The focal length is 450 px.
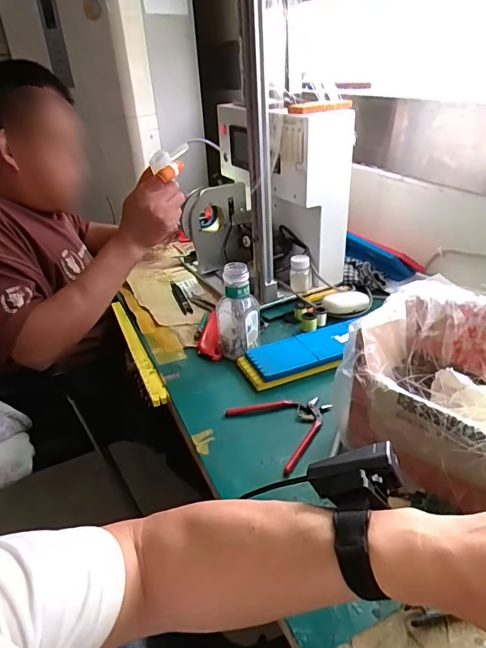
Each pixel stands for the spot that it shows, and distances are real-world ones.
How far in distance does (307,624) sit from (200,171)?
2.973 ft

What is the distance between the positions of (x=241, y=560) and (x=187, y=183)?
2.833ft

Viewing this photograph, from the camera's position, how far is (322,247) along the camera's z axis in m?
0.886

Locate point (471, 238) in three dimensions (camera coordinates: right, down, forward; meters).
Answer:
(0.431, -0.161, 0.859)

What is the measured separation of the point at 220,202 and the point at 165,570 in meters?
0.741

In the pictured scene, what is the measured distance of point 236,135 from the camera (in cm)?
97.9

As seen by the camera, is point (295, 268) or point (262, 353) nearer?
point (262, 353)

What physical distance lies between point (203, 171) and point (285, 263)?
308 millimetres

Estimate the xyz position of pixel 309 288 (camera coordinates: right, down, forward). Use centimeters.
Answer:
(13.3, -7.1, 91.1)

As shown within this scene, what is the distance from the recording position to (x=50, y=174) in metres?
0.846

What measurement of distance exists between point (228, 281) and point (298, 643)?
462 mm

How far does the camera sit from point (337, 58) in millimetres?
1133

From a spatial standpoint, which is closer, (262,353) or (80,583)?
(80,583)

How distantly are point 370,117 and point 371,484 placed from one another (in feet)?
3.266

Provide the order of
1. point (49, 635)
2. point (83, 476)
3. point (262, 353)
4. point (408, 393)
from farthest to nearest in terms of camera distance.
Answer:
point (83, 476) → point (262, 353) → point (408, 393) → point (49, 635)

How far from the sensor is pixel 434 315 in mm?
566

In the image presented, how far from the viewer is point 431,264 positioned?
934 mm

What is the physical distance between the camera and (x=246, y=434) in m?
0.615

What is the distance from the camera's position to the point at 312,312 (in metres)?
0.832

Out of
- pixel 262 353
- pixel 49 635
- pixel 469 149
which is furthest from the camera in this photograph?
pixel 469 149

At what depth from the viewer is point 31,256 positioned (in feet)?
2.465

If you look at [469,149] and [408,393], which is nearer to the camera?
[408,393]

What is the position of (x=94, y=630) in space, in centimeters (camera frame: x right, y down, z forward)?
(-10.4, 21.5, 31.8)
